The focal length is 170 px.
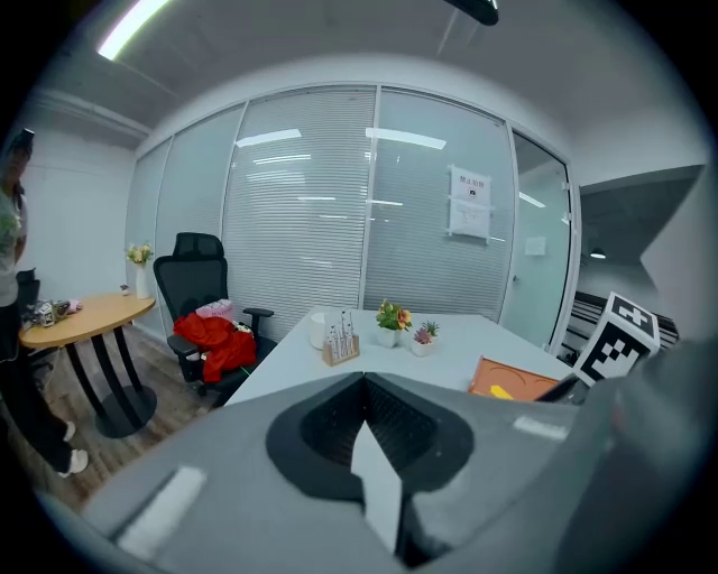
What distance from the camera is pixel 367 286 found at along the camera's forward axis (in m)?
1.07

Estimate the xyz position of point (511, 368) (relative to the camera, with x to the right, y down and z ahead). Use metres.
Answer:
(0.335, 0.176, 0.287)

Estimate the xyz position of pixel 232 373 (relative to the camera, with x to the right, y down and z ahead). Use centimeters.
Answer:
(-62.6, 41.0, 65.9)

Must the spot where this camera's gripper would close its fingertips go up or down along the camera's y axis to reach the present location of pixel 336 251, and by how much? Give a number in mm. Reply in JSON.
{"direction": "up", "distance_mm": 292}

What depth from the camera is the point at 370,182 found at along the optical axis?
36.77 inches

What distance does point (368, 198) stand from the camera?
95.7 centimetres

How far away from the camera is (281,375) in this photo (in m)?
0.35

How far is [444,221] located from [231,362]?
1.44 m

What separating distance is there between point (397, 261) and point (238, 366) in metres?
1.07

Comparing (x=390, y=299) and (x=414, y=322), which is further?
(x=390, y=299)

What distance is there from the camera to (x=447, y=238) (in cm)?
99.8

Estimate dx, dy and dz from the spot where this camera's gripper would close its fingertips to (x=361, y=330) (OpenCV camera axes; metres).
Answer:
(-0.007, 0.102, 0.533)

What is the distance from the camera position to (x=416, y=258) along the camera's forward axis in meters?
1.03

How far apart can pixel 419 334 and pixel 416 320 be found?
1.044 feet

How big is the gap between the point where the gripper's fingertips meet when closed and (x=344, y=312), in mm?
346

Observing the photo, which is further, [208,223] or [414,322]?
[208,223]

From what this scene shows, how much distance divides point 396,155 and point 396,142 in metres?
0.10

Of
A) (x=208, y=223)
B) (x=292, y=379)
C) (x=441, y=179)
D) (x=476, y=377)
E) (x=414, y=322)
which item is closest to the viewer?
(x=476, y=377)

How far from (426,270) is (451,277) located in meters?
0.18

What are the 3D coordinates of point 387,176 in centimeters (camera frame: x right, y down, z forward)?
(16.2, -70.6, 93.2)

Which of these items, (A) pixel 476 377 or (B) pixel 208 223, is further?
(B) pixel 208 223

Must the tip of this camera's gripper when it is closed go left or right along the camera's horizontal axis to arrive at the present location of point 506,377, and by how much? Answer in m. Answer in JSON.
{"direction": "right", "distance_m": 0.296}

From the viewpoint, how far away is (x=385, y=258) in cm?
103.3

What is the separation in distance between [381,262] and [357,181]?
53.8 cm

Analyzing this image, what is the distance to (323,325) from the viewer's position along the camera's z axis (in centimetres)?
44.7

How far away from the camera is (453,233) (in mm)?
991

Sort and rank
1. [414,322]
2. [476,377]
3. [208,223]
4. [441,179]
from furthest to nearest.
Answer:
1. [208,223]
2. [441,179]
3. [414,322]
4. [476,377]
